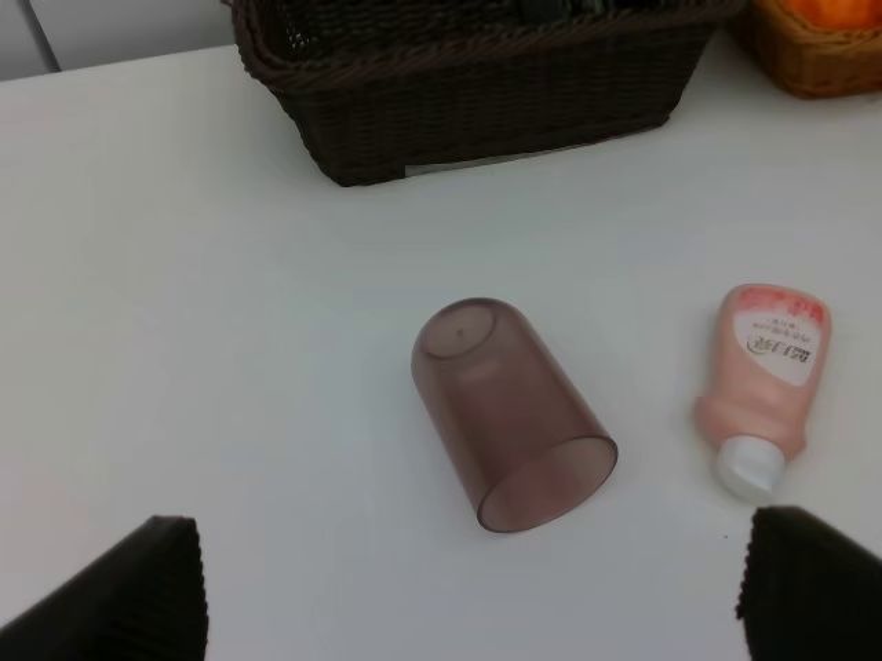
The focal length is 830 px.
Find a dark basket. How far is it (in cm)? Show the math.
Position in the image: (390, 86)
Endpoints: (273, 92), (681, 92)
Apparent span = 681 - 273 = 408 px
True span: about 23.6 cm
Distance from the camera = focal length * true span / apparent span = 830 * 23.6 / 408 = 48.0 cm
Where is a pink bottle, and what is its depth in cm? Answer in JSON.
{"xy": [773, 329], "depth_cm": 37.5}
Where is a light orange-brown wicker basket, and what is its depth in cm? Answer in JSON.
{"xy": [819, 62], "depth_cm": 48.8}
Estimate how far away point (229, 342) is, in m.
0.43
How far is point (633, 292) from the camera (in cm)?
44.4
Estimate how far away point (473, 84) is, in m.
0.45
